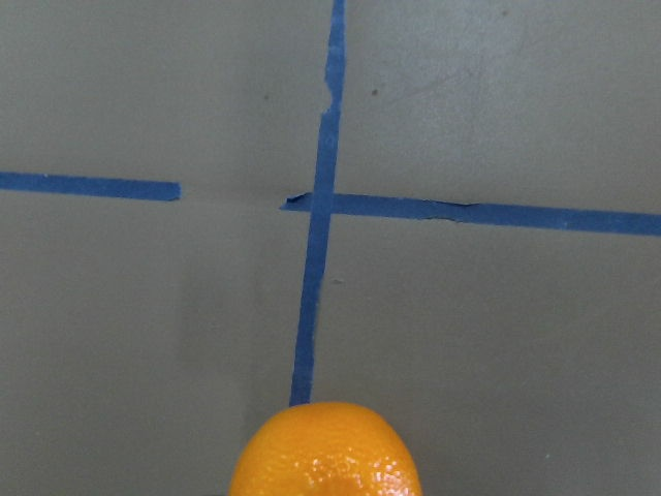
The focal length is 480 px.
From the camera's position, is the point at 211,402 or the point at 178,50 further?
the point at 178,50

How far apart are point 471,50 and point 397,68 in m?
0.037

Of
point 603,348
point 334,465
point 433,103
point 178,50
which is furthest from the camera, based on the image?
point 178,50

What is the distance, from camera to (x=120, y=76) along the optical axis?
25.5 cm

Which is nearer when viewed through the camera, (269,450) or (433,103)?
(269,450)

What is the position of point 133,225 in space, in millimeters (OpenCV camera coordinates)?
(-101, -11, 244)

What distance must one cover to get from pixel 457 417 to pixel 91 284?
0.621 ft

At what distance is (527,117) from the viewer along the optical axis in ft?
0.745

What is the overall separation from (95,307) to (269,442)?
0.119m

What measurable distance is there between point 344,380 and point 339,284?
45 millimetres

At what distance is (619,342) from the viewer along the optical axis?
21.0 centimetres

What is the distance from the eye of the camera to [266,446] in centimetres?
18.5

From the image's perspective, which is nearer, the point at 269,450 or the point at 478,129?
the point at 269,450

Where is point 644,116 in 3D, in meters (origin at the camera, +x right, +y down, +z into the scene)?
(0.146, -0.061, 0.221)

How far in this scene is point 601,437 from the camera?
206 millimetres

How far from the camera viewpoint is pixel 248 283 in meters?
0.233

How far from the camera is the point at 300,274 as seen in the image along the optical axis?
23.0 centimetres

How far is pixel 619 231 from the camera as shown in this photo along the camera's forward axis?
0.216 m

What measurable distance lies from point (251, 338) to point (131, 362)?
62 millimetres

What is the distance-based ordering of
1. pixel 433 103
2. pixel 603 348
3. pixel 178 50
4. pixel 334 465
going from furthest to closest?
1. pixel 178 50
2. pixel 433 103
3. pixel 603 348
4. pixel 334 465

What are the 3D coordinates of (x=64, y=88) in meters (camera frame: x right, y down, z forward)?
(-0.145, -0.086, 0.259)

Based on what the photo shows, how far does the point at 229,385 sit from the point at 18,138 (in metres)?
0.177

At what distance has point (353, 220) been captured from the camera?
0.230m
